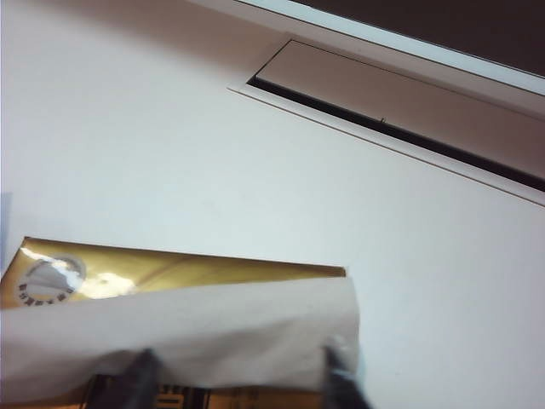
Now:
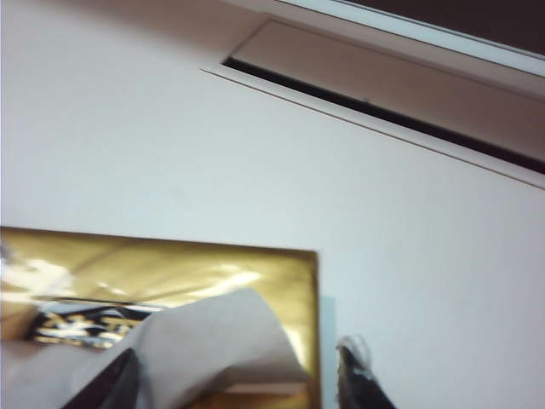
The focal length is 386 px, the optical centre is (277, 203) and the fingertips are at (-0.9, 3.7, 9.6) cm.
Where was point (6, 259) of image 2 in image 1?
[79, 272]
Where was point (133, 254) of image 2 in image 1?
[186, 268]
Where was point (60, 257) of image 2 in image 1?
[128, 271]
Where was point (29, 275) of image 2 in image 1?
[101, 287]
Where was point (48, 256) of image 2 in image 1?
[117, 270]
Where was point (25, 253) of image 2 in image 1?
[96, 267]
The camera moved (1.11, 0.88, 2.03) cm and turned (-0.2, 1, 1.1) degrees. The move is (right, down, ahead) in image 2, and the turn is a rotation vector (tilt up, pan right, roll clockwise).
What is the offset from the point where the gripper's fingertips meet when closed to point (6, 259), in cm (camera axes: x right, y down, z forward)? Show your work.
Match in image 1: (79, 272)
Lens distortion: small
Corrected for the turn = (79, 272) rotated by (0.2, -1, -1.1) degrees = (72, 275)
Disparity in x = 72 − 6 = 66 px
Pixels from centre = 72 − 277 = -205 px
Depth = (focal length × move right − pixels from centre × move ahead) ÷ disparity = (386 × 1.11 − (-205) × 2.03) ÷ 66 = (428.46 − (-416.15)) ÷ 66 = 844.61 ÷ 66 = 12.8 cm
Right of the camera = (x − centre x) × depth ÷ focal length = (6 − 277) × 12.8 ÷ 386 = -9.0 cm
Down from the camera = (y − centre y) × depth ÷ focal length = (259 − 203) × 12.8 ÷ 386 = 1.9 cm
From the fingertips = (right, down, depth) − fingertips = (-9.0, 1.9, 12.8) − (-0.9, 3.7, 9.6) = (-8.1, -1.8, 3.2) cm
Between the fingers? no
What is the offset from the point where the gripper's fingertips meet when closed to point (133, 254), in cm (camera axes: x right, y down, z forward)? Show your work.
Match in image 1: (186, 268)
Lens distortion: small
Corrected for the turn = (186, 268) rotated by (0.2, -1, -1.1) degrees = (180, 269)
Disparity in x = 180 − 133 = 47 px
Pixels from centre = 180 − 277 = -97 px
Depth = (focal length × move right − pixels from centre × move ahead) ÷ disparity = (386 × 1.11 − (-97) × 2.03) ÷ 47 = (428.46 − (-196.91)) ÷ 47 = 625.37 ÷ 47 = 13.3 cm
Right of the camera = (x − centre x) × depth ÷ focal length = (133 − 277) × 13.3 ÷ 386 = -5.0 cm
Down from the camera = (y − centre y) × depth ÷ focal length = (254 − 203) × 13.3 ÷ 386 = 1.8 cm
From the fingertips = (right, down, depth) − fingertips = (-5.0, 1.8, 13.3) − (-0.9, 3.7, 9.6) = (-4.1, -1.9, 3.7) cm
Between the fingers? no
